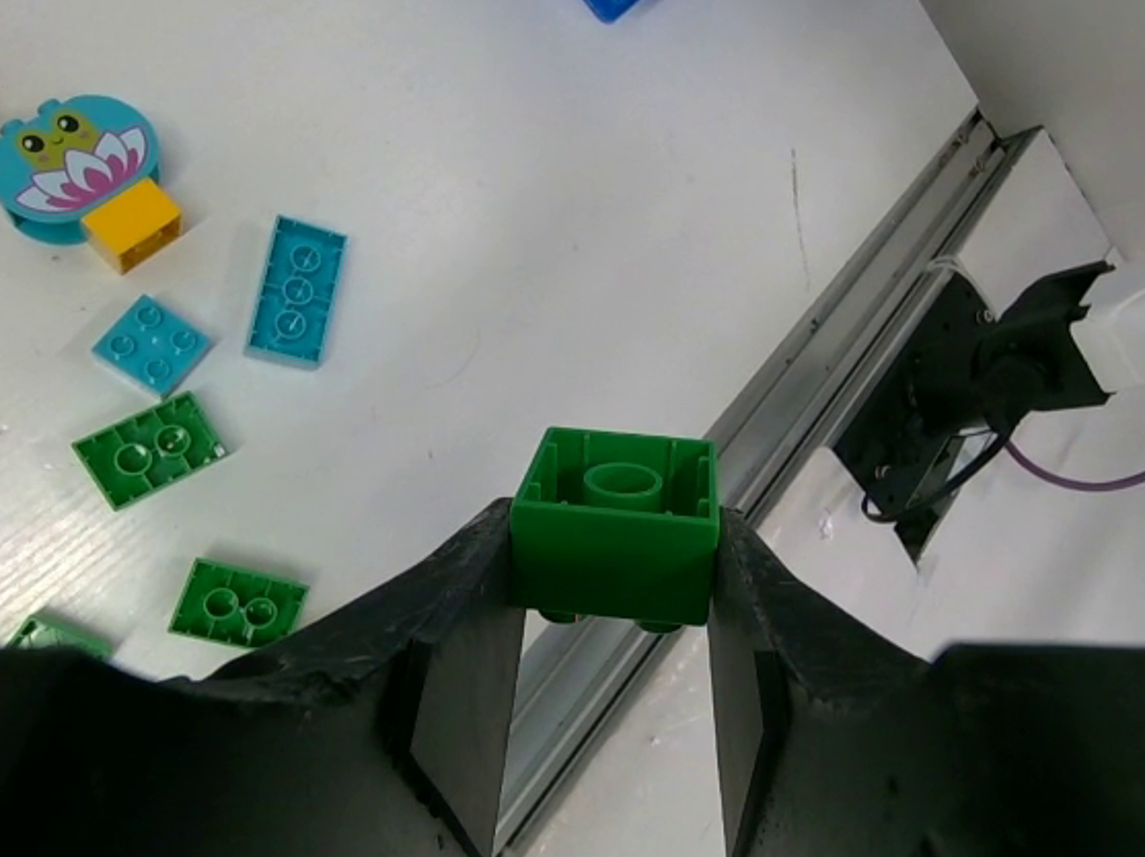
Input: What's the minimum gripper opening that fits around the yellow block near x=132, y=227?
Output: around 3.6 cm
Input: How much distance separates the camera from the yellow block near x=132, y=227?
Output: around 32.6 cm
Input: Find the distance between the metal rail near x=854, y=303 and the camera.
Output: around 59.9 cm
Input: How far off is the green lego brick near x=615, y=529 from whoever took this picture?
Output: around 13.3 cm
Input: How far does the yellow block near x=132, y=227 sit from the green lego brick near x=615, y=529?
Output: around 29.9 cm
